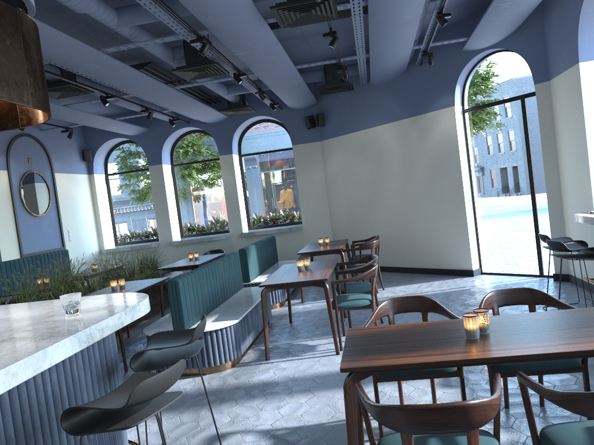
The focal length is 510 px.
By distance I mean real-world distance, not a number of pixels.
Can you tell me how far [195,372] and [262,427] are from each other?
152 cm

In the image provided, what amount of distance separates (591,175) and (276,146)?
265 inches

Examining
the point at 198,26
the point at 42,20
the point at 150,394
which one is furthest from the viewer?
the point at 198,26

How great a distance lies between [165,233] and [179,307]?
667 centimetres

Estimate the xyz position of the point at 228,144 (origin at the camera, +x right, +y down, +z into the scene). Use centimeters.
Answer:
(-145, -166, 1093)

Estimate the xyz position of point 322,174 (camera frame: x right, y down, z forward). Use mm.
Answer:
(524, -1005, 10674)

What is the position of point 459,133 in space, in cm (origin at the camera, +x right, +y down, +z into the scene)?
(254, -139, 802)

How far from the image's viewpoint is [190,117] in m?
10.5

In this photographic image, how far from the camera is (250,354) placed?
5400mm

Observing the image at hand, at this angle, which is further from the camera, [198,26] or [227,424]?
[198,26]

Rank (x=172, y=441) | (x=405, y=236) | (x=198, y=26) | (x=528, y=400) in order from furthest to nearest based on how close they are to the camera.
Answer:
(x=405, y=236)
(x=198, y=26)
(x=172, y=441)
(x=528, y=400)

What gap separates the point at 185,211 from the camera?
11686 millimetres

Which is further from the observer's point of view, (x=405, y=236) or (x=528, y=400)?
(x=405, y=236)

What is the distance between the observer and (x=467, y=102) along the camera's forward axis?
8015 mm

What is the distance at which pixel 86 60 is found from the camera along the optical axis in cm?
574

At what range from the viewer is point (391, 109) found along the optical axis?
8.99 meters

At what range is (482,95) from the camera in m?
7.79

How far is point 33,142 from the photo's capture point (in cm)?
967

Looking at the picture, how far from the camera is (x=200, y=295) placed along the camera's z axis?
5.35 meters

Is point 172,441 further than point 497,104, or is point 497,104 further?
point 497,104

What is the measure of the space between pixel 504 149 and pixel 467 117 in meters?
0.81

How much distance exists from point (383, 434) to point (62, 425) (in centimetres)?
194

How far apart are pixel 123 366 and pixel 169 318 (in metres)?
0.72
